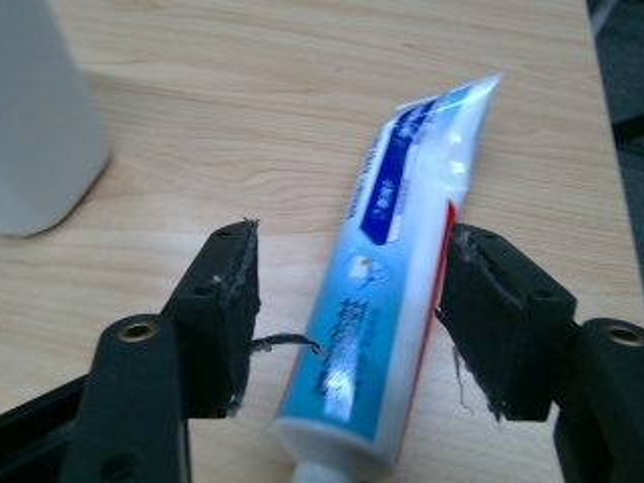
Estimate the depth separation of the point at (x=570, y=248) relative to the point at (x=403, y=347). Tell me briefly.
Estimated 6.2 cm.

Which sits further from the lens, the blue-and-white plastic toothpaste tube @ (x=393, y=272) or the point at (x=461, y=125)? Answer in a sentence.
The point at (x=461, y=125) is further.

Tell me how far it is between the blue-and-white plastic toothpaste tube @ (x=393, y=272) and the point at (x=403, y=347). Answer in a sentence.
My estimate is 2.5 cm.

what is distance of the point at (x=145, y=155) to the camera
Tell me briefly.
Depth: 22.0 cm.

Tell me the distance between the camera and the point at (x=200, y=155). Tell me briefly.
Roughly 22.1 cm from the viewpoint.

How far off is the point at (x=524, y=178) from whoever took this picture? Tell me briefly.
Looks like 21.8 cm.

